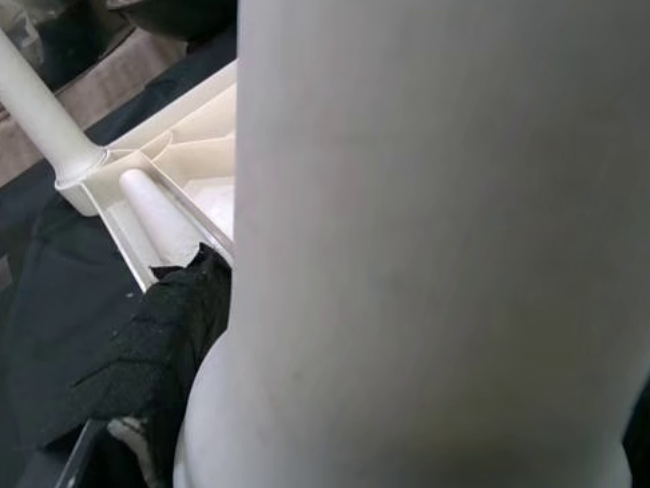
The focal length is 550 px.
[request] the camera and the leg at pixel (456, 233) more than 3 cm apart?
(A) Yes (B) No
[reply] A
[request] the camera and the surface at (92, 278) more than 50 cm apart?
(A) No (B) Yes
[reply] A
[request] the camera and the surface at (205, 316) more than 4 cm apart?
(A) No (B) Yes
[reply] B
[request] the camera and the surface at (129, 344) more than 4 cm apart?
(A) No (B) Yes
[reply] B
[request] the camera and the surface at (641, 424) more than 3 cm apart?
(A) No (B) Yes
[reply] B
